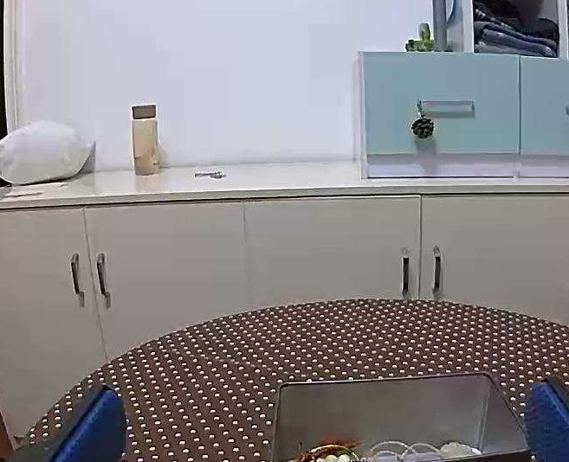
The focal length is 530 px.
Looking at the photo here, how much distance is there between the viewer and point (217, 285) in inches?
45.87

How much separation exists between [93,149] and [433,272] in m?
1.09

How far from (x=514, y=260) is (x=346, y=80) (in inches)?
27.89

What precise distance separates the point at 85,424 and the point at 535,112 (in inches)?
48.77

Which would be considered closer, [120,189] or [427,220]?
[427,220]

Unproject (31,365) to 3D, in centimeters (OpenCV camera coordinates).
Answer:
(-66.7, 34.6, 126.2)

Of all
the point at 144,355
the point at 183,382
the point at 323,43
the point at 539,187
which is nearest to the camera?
the point at 183,382

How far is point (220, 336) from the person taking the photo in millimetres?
562

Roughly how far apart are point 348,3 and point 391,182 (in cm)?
62.4

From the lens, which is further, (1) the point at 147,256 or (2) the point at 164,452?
(1) the point at 147,256

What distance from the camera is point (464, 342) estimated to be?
20.25 inches

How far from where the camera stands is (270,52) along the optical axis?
1.49 metres

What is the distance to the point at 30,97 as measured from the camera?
5.182 ft

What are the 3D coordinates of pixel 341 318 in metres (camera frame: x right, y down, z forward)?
(0.063, 0.098, 0.590)

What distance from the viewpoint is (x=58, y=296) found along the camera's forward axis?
1.20 m

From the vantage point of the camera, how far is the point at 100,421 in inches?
3.95

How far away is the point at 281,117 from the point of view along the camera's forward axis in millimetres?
1526
